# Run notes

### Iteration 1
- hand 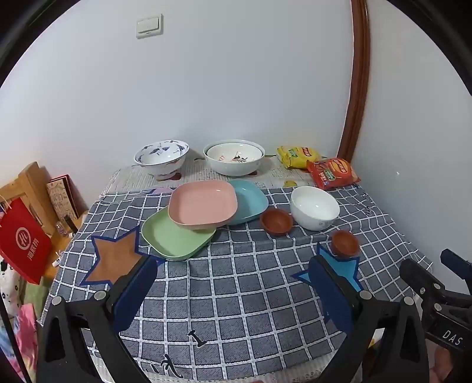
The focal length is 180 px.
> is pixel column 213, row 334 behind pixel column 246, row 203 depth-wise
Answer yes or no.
no
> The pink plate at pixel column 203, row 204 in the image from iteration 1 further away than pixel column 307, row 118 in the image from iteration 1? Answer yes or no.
no
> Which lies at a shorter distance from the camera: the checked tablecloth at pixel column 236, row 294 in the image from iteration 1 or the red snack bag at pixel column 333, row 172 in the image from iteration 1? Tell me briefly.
the checked tablecloth

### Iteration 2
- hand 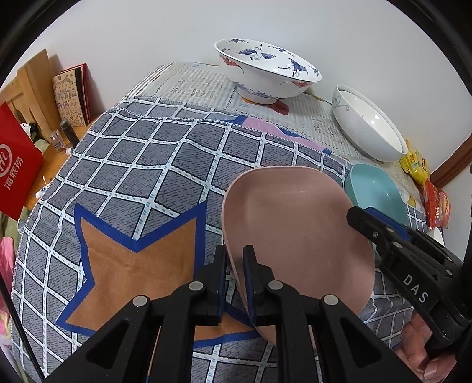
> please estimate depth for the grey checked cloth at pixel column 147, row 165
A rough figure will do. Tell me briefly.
I'd estimate 0.16 m.
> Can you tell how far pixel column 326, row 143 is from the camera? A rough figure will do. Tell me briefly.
It's roughly 0.26 m from the lens.
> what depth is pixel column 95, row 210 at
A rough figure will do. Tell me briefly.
Close to 0.12 m.

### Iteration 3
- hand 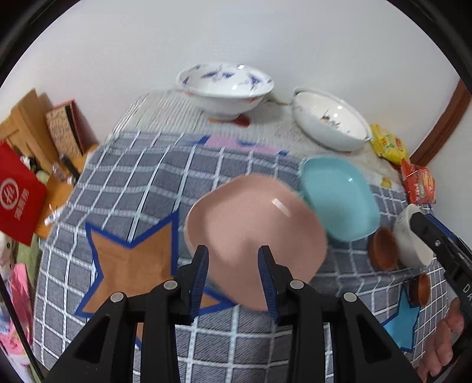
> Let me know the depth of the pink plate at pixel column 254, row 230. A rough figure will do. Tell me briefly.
The pink plate at pixel column 254, row 230 sits about 0.20 m away.

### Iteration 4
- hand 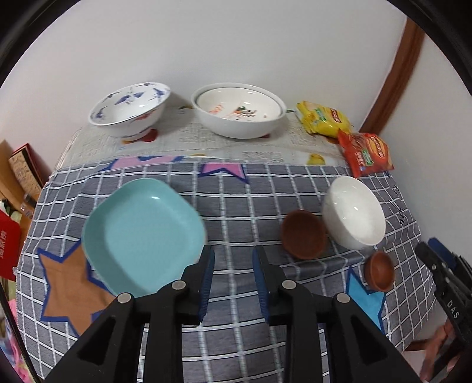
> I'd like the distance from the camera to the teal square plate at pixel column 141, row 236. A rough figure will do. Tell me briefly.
It's about 0.21 m away.
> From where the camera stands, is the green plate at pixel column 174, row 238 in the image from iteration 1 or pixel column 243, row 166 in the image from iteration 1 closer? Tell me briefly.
Going with the green plate at pixel column 174, row 238 in the image from iteration 1.

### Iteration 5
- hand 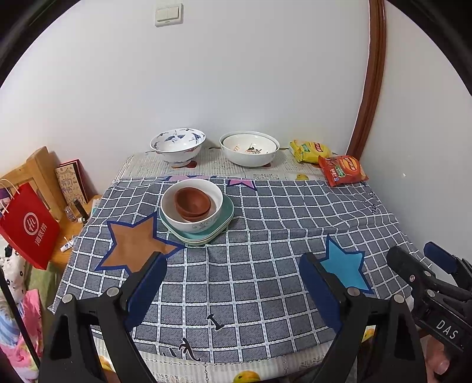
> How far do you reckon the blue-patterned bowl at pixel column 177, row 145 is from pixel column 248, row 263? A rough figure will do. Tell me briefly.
About 0.48 m apart.
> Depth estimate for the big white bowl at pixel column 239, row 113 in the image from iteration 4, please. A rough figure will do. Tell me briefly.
0.39 m.
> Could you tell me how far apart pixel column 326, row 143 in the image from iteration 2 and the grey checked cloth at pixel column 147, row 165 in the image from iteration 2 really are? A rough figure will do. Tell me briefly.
I get 0.26 m.
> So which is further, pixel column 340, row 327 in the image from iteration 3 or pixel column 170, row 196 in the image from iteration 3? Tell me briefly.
Pixel column 170, row 196 in the image from iteration 3, by depth.
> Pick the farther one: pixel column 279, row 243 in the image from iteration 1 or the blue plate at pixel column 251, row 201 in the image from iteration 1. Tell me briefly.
The blue plate at pixel column 251, row 201 in the image from iteration 1, I'd say.
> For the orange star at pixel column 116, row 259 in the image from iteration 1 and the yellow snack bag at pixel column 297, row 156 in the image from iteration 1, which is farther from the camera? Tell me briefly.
the yellow snack bag
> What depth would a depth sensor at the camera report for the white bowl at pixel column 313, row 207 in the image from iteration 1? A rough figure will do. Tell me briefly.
I'd say 0.43 m.
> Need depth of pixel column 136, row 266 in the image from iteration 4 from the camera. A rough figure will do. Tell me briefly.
The depth is 0.19 m.
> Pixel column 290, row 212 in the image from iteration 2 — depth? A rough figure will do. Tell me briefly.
Roughly 0.16 m from the viewpoint.
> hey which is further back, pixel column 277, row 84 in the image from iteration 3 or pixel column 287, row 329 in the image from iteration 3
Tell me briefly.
Pixel column 277, row 84 in the image from iteration 3 is farther.
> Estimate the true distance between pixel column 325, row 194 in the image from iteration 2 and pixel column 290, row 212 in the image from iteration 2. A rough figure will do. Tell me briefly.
Somewhere around 0.05 m.
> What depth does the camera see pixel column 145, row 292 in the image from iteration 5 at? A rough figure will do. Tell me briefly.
It's roughly 0.08 m from the lens.
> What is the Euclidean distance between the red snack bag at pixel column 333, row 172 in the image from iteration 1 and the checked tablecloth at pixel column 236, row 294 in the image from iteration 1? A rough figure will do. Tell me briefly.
That's roughly 0.47 m.
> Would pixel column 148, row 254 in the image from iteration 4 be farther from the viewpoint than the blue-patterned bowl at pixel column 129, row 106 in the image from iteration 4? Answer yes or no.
no
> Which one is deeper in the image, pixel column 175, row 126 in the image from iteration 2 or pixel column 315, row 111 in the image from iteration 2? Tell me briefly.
I'd go with pixel column 315, row 111 in the image from iteration 2.
